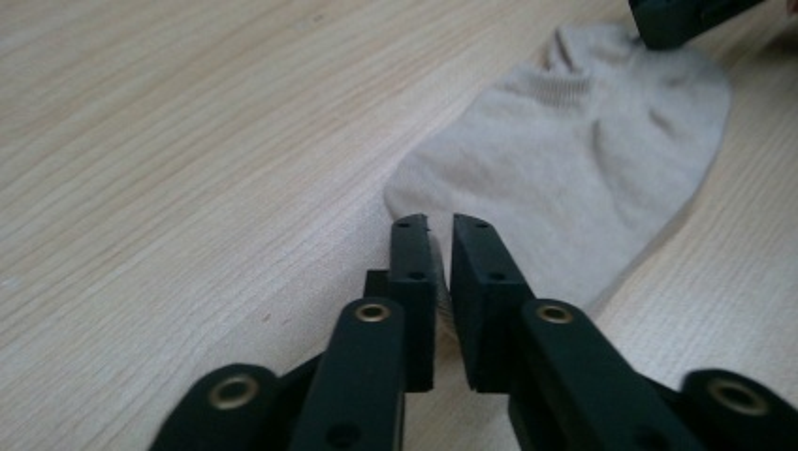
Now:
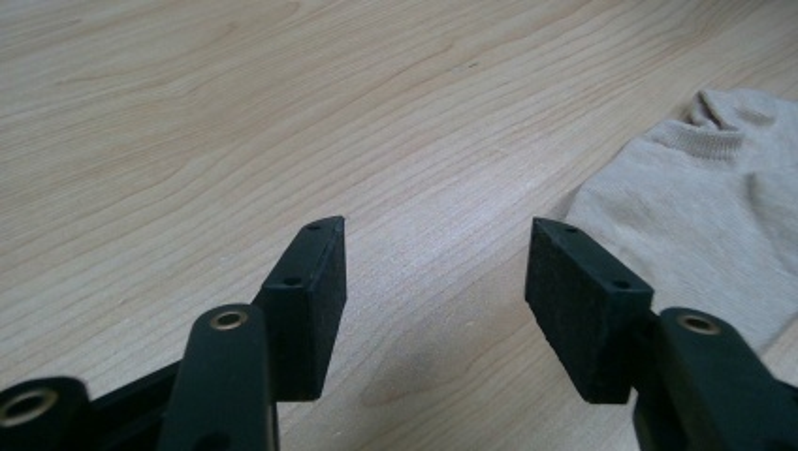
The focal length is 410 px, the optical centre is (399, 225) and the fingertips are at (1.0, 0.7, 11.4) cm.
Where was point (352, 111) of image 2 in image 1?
[174, 87]
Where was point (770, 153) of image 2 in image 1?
[621, 94]
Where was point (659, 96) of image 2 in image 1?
[521, 38]
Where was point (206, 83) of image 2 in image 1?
out of view
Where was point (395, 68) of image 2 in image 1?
[227, 29]
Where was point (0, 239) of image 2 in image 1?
out of view
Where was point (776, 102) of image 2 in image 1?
[633, 36]
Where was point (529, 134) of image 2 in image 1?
[374, 95]
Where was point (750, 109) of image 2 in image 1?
[606, 47]
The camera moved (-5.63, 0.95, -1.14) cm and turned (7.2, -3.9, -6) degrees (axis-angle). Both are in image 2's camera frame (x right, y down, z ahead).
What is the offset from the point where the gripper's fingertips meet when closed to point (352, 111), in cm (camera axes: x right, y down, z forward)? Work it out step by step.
In image 1: (174, 87)
Lens distortion: small
Corrected for the turn = (174, 87) rotated by (-7.2, 3.9, 6) degrees = (228, 126)
Disparity in x = 228 - 352 = -124 px
Pixels from centre = 228 - 399 = -171 px
Depth = (focal length * move right - pixels from centre * move ahead) / disparity = (410 * (-5.63) - (-171) * (-1.14)) / (-124) = (-2308.3 - 194.94) / (-124) = -2503.24 / (-124) = 20.2 cm
Right of the camera = (x - centre x) * depth / focal length = (352 - 399) * 20.2 / 410 = -2.3 cm
Down from the camera = (y - centre y) * depth / focal length = (111 - 225) * 20.2 / 410 = -5.6 cm
From the fingertips = (right, down, depth) - fingertips = (-2.3, -5.6, 20.2) - (1.0, 0.7, 11.4) = (-3.3, -6.3, 8.8) cm
Between the fingers? no
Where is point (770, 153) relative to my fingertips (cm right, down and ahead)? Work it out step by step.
In image 1: (621, 94)
Lens distortion: small
Corrected for the turn = (621, 94) rotated by (-7.2, 3.9, 6) degrees = (662, 170)
Disparity in x = 662 - 770 = -108 px
Pixels from centre = 662 - 399 = 263 px
Depth = (focal length * move right - pixels from centre * move ahead) / disparity = (410 * (-5.63) - 263 * (-1.14)) / (-108) = (-2308.3 - (-299.82)) / (-108) = -2008.48 / (-108) = 18.6 cm
Right of the camera: about 17.0 cm
Down from the camera: about -3.3 cm
From the fingertips = (right, down, depth) - fingertips = (17.0, -3.3, 18.6) - (1.0, 0.7, 11.4) = (16.0, -4.0, 7.2) cm
Between the fingers? no
